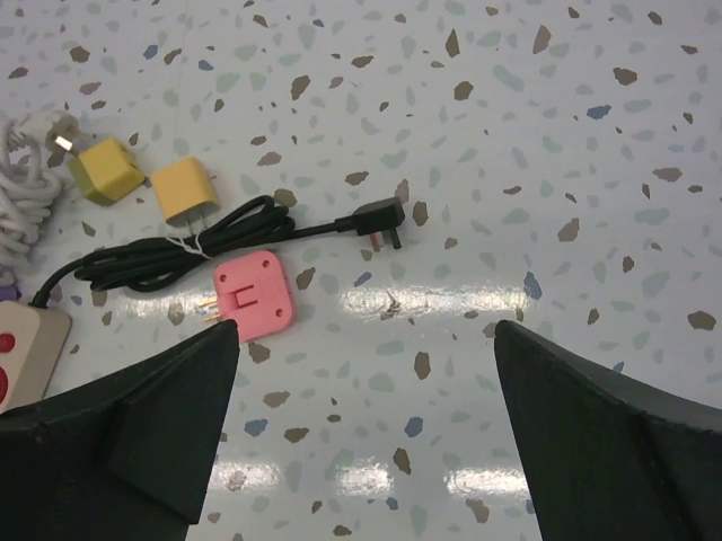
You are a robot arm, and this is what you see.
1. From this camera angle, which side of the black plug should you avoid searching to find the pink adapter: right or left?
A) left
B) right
B
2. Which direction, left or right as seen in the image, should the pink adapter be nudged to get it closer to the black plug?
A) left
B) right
B
